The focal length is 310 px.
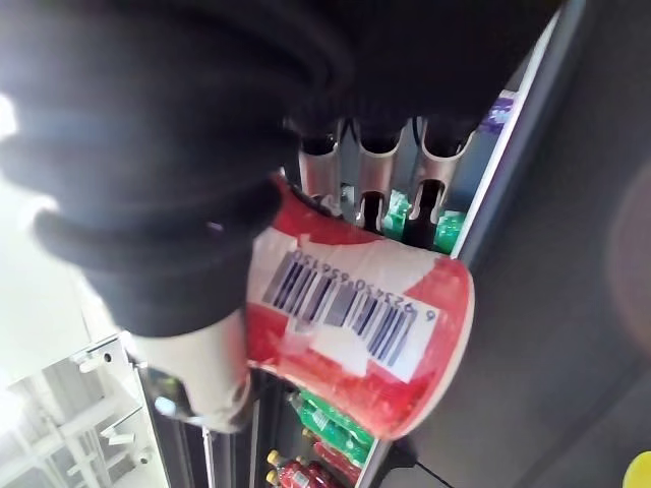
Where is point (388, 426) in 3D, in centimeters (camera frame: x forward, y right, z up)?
(10.3, 2.3, -5.7)

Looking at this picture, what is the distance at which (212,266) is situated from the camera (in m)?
0.065

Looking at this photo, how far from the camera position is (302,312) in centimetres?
9.9

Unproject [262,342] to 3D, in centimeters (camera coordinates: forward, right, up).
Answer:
(10.0, -1.8, -2.8)

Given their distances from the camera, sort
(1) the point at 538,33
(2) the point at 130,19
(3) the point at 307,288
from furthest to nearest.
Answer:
1. (3) the point at 307,288
2. (1) the point at 538,33
3. (2) the point at 130,19

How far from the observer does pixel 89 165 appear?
0.049m

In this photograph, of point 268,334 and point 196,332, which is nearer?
point 196,332

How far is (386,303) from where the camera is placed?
3.92 inches

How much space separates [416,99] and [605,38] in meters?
0.410

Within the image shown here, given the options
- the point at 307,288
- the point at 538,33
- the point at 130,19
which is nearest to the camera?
the point at 130,19

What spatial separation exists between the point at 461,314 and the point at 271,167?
0.078 metres

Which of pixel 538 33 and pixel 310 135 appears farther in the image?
pixel 310 135

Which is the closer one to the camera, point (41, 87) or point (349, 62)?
point (41, 87)

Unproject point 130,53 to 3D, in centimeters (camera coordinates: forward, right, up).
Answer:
(4.1, -2.5, 2.7)

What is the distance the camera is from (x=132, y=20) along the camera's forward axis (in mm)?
39

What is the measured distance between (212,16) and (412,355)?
0.320ft

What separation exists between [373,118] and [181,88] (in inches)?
1.97

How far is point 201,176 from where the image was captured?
53 millimetres

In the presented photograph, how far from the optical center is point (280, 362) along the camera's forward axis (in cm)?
10.2

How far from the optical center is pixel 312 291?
99 millimetres

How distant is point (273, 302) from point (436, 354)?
0.180 feet

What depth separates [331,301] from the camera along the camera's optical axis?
9.8cm

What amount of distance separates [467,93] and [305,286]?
0.068 m
